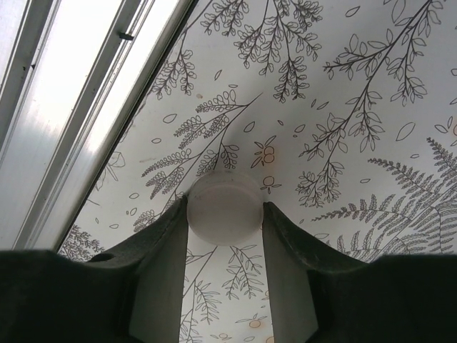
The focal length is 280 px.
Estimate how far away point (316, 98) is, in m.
0.125
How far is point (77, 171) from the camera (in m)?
0.142
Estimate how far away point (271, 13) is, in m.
0.109
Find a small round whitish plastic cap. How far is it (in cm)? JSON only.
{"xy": [223, 194], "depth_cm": 13.4}
